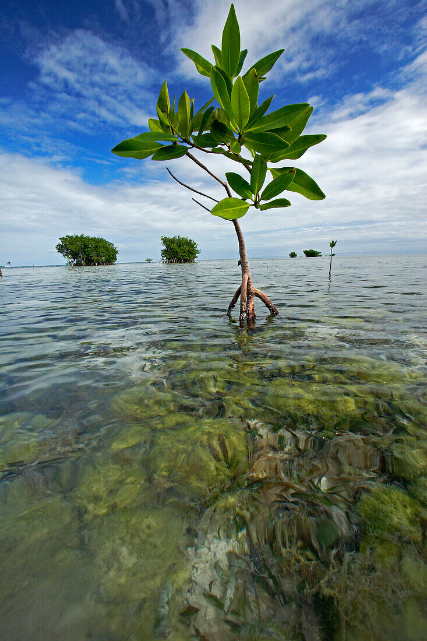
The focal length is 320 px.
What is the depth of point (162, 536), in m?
0.33
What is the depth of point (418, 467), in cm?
38.0
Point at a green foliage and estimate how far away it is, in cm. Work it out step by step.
Pixel: (233, 127)
Endpoints: (164, 83), (322, 199)
Span in pixels = √((322 - 164)² + (199 - 83)²) = 196 px
True span ≈ 36.3 cm
Depth = focal length · true span / span in pixels = 320 · 36.3 / 196 = 59.3 cm
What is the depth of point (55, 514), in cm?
34.5
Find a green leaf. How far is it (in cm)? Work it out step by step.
Pixel: (230, 43)
Endpoints: (230, 77), (232, 4)
Span in pixels = √((232 - 230)² + (77 - 4)²) = 73 px
True span ≈ 13.1 cm
Depth = focal length · true span / span in pixels = 320 · 13.1 / 73 = 57.4 cm
